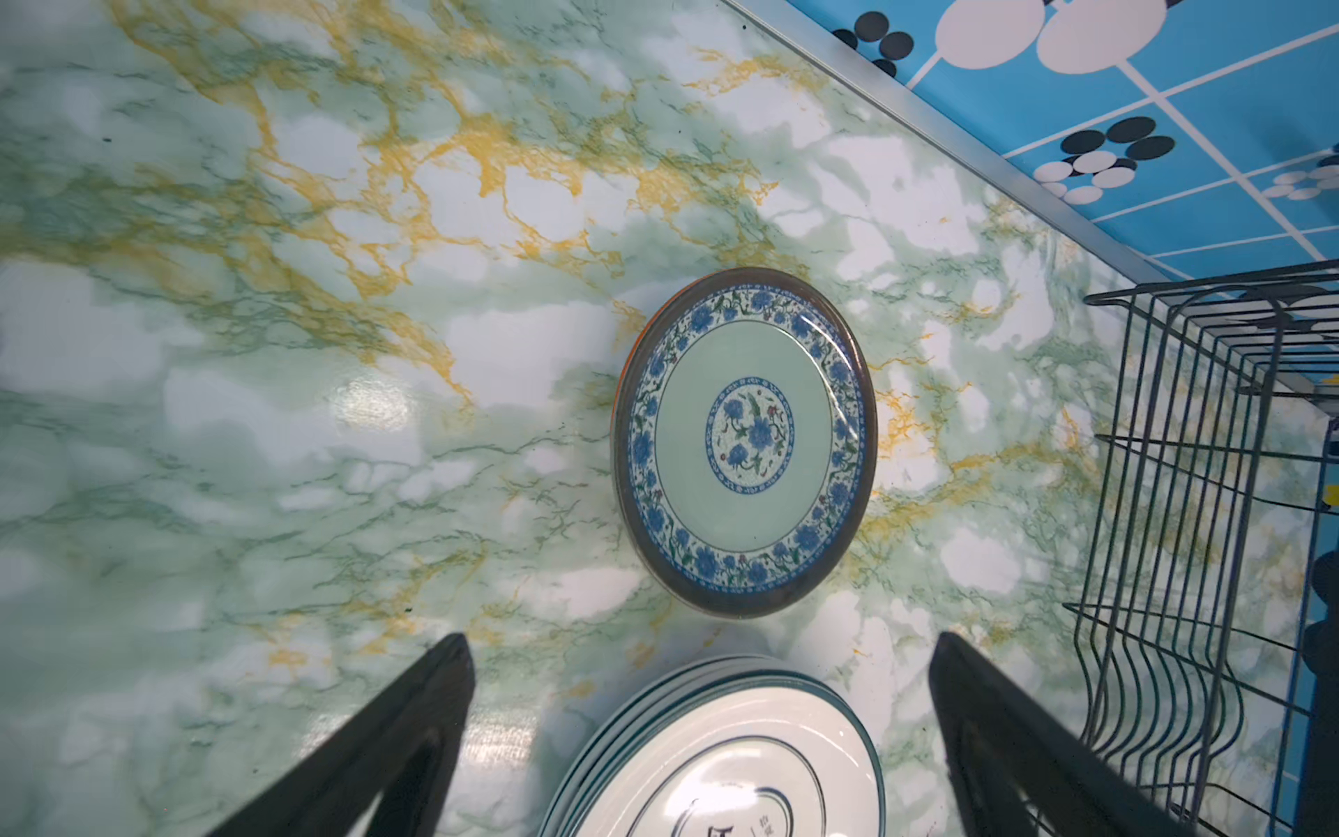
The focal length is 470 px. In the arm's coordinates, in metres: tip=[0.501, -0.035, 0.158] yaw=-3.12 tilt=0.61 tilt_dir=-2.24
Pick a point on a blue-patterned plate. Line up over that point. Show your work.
Blue-patterned plate: at (746, 448)
Going straight down, the gripper lands at: (570, 502)
Error right in the image ≈ 0.082 m
Error up in the image ≈ 0.023 m
Image right, in the arm's axes = (cos(yaw), sin(yaw)) = (cos(-3.12), sin(-3.12)) = (-1.000, -0.022)
Image up, in the arm's axes = (-sin(yaw), cos(yaw)) = (0.022, -1.000)
Move = error right × image right + error up × image up = 0.082 × (-1.000, -0.022) + 0.023 × (0.022, -1.000) = (-0.081, -0.025) m
Goal = tip + move = (0.501, -0.035) + (-0.081, -0.025) = (0.420, -0.060) m
Distance to move = √((-0.081)² + (-0.025)²) = 0.085 m
Already lined up (within 0.02 m)? 0.085 ≥ 0.02, so no
